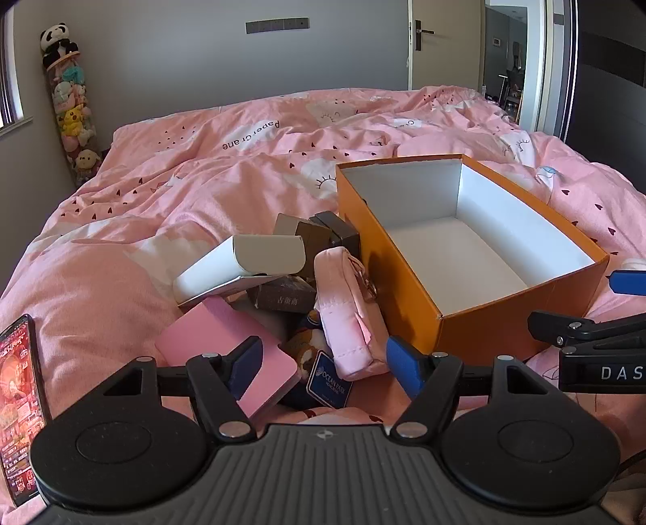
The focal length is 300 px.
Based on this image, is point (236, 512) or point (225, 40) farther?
point (225, 40)

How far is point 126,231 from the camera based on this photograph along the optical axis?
0.37 metres

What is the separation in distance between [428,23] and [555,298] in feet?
7.73

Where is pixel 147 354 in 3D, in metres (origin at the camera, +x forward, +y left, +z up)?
(0.219, 0.152, -0.073)

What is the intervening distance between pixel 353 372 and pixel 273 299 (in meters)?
0.10

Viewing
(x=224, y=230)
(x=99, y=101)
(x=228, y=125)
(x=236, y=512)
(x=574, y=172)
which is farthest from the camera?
(x=99, y=101)

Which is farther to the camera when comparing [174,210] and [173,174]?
[173,174]

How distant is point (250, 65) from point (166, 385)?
2.14 metres

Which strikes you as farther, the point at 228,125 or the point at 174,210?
the point at 228,125

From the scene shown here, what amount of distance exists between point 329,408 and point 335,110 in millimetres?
1005

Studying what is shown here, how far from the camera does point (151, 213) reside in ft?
1.59

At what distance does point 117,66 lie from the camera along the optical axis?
1.28m

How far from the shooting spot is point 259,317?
0.26 metres

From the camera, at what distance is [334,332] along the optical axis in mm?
223

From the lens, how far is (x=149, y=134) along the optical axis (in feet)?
2.97

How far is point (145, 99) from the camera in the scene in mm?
1528

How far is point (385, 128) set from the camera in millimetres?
827

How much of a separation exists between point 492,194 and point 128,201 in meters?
0.68

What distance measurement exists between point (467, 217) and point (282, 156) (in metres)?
0.38

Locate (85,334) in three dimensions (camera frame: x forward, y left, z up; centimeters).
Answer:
(17.1, 18.0, -5.0)

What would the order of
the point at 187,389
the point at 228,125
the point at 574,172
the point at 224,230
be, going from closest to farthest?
the point at 187,389 < the point at 224,230 < the point at 574,172 < the point at 228,125

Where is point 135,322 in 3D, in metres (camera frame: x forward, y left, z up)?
(0.223, 0.164, -0.046)

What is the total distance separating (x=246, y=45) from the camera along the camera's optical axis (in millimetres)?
1536
